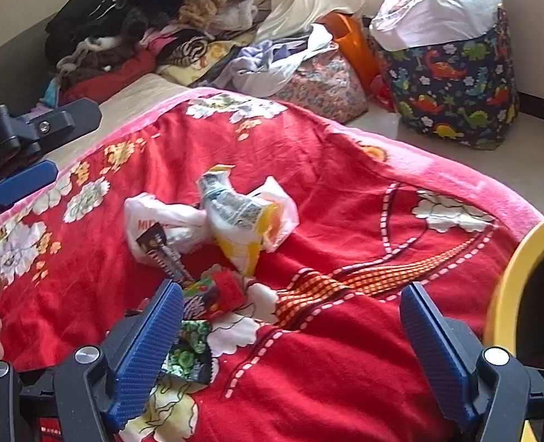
point (302, 99) depth from viewpoint: 136.4 centimetres
point (462, 269) depth from viewpoint: 24.9 centimetres
point (87, 307) depth from viewpoint: 33.4 centimetres
point (44, 5) depth from viewpoint: 157.5 centimetres
